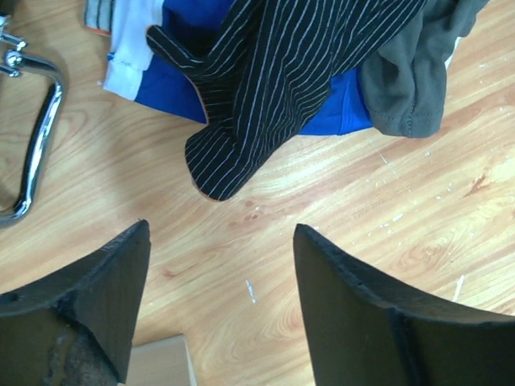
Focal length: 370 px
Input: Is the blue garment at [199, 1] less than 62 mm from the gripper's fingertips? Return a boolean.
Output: false
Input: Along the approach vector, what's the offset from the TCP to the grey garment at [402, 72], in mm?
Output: 99 mm
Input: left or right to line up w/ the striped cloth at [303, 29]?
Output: right
